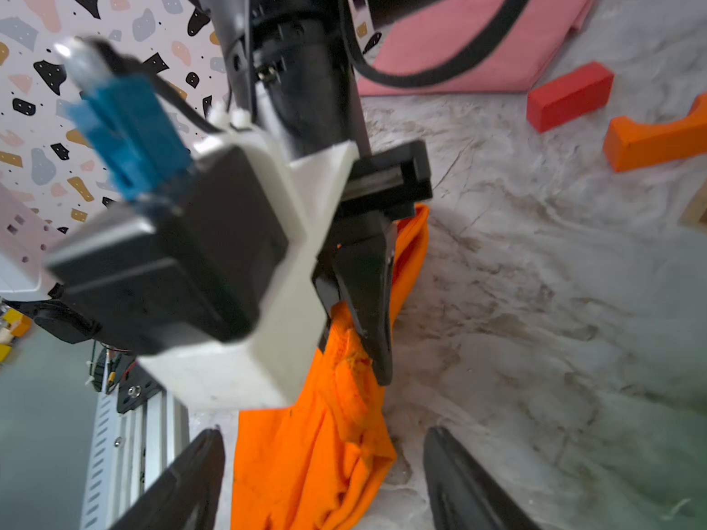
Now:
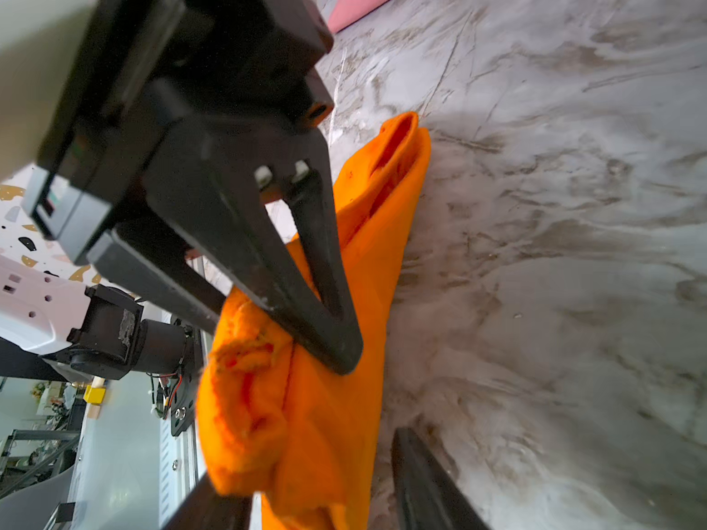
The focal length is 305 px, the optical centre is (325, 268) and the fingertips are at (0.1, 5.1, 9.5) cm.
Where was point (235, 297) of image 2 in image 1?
[342, 323]
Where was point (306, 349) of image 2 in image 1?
[372, 366]
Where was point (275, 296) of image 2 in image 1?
[373, 332]
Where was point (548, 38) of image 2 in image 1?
[520, 186]
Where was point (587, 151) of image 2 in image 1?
[530, 274]
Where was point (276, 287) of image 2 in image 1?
[374, 325]
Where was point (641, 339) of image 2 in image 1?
[541, 402]
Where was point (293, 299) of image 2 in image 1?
[378, 334]
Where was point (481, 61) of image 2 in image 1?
[473, 180]
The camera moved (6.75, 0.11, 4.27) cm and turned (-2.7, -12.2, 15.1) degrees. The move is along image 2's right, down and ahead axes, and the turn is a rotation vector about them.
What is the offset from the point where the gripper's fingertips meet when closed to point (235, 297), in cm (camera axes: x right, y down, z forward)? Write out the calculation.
In image 1: (342, 323)
Lens distortion: small
Without the rotation = (342, 323) rotated by (2.7, 12.2, -15.1) degrees = (420, 295)
Parallax in x = 420 - 235 = 185 px
Pixels from centre = 420 - 325 = 95 px
Depth = (focal length * move right - pixels from centre * move ahead) / parallax = (305 * 6.75 - 95 * 4.27) / 185 = (2058.75 - 405.65) / 185 = 1653.1 / 185 = 8.9 cm
Right of the camera = (x - centre x) * depth / focal length = (235 - 325) * 8.9 / 305 = -2.6 cm
Down from the camera = (y - centre y) * depth / focal length = (297 - 268) * 8.9 / 305 = 0.8 cm
Offset = (right, down, depth) - fingertips = (-2.6, 0.8, 8.9) - (0.1, 5.1, 9.5) = (-2.7, -4.3, -0.6) cm
Is that point where the fingertips would close? no
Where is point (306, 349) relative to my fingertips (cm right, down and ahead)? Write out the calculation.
In image 1: (372, 366)
Lens distortion: small
Without the rotation = (372, 366) rotated by (2.7, 12.2, -15.1) degrees = (464, 331)
Parallax in x = 464 - 306 = 158 px
Pixels from centre = 464 - 325 = 139 px
Depth = (focal length * move right - pixels from centre * move ahead) / parallax = (305 * 6.75 - 139 * 4.27) / 158 = (2058.75 - 593.53) / 158 = 1465.22 / 158 = 9.3 cm
Right of the camera ~ -0.6 cm
Down from the camera ~ 2.3 cm
Offset = (right, down, depth) - fingertips = (-0.6, 2.3, 9.3) - (0.1, 5.1, 9.5) = (-0.7, -2.8, -0.2) cm
Is that point where the fingertips would close? no
